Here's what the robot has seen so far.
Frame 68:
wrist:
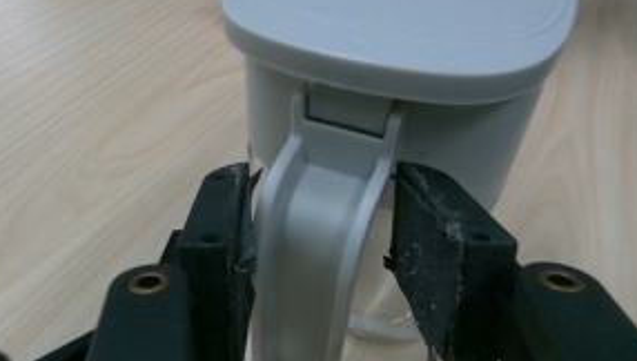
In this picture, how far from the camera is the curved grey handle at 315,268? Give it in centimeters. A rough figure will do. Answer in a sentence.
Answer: Its depth is about 9 cm.
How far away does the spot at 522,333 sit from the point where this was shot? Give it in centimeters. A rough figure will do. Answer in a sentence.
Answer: Its depth is about 7 cm.
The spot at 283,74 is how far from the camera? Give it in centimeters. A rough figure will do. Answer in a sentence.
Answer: The depth is 9 cm.
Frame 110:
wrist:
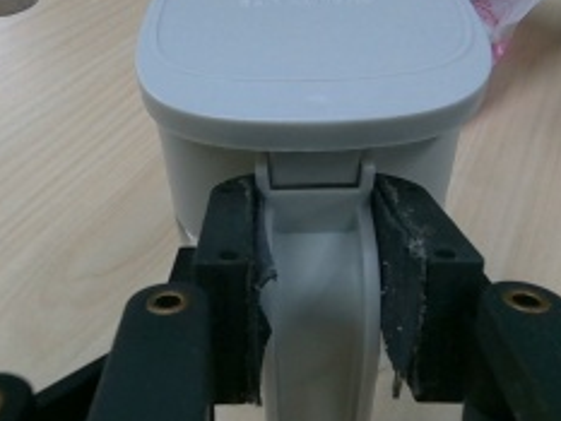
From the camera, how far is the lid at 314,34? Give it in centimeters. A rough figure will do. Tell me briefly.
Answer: 10 cm, roughly.
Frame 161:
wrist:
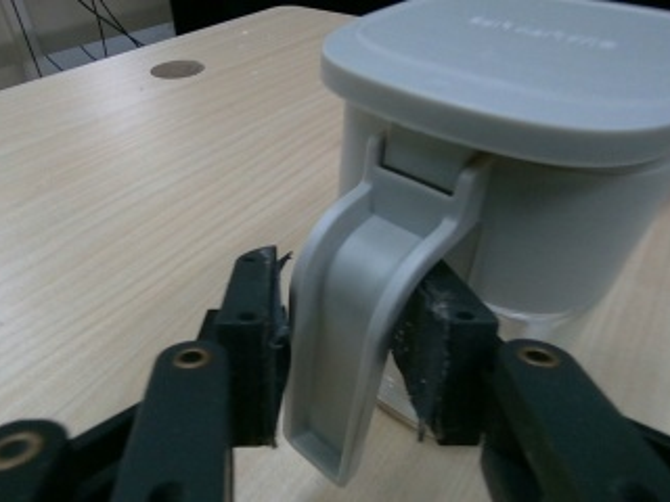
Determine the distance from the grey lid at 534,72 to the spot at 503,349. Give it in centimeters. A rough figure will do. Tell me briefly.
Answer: Approximately 5 cm.
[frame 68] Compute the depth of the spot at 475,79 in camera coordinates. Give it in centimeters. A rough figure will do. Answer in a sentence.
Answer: I'd estimate 10 cm.
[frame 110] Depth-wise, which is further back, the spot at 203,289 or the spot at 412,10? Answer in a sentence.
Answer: The spot at 412,10, it's more distant.
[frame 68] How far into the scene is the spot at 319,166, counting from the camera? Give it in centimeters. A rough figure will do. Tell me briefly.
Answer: Maybe 10 cm.
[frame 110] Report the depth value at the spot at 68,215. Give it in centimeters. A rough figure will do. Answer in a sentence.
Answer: It's roughly 23 cm from the lens.
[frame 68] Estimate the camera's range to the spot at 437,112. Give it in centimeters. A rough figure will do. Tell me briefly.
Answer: Approximately 9 cm.
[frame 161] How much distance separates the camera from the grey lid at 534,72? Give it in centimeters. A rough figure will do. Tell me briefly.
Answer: Around 9 cm.
